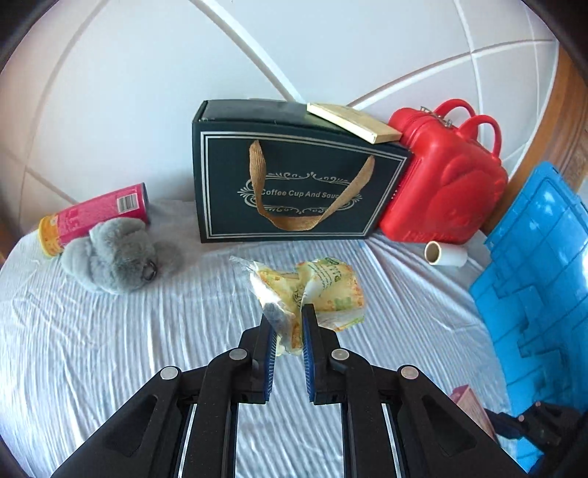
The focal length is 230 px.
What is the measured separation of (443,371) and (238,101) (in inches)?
19.39

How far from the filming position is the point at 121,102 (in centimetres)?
21.7

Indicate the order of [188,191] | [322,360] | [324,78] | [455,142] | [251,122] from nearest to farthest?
[322,360] < [251,122] < [455,142] < [324,78] < [188,191]

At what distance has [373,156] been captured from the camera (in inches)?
9.99

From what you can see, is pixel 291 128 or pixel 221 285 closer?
pixel 291 128

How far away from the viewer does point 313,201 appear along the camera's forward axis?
30.1 centimetres

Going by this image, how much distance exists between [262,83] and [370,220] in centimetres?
27.9

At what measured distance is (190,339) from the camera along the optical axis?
0.231m

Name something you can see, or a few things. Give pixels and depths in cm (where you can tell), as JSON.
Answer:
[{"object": "blue plastic container", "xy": [533, 294]}, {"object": "red bear-shaped case", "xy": [441, 184], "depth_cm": 27.8}, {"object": "white paper roll", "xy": [447, 254], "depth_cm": 37.1}, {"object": "crumpled yellow-green snack bag", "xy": [331, 291], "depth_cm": 13.2}, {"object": "dark gift box", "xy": [294, 184], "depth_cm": 27.2}, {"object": "grey plush toy", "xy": [118, 257], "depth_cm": 21.1}]

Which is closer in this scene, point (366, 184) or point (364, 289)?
point (366, 184)

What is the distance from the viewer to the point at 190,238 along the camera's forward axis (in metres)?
0.324

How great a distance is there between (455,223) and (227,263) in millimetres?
397

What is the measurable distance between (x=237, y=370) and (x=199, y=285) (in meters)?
0.231

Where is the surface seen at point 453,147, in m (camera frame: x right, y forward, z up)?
(0.236, 0.239, 0.149)

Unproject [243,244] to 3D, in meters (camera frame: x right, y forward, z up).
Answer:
(-0.069, 0.336, 0.009)

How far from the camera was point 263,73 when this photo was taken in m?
0.257

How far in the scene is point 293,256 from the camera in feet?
1.118

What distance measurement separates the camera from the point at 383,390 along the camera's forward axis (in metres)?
0.064
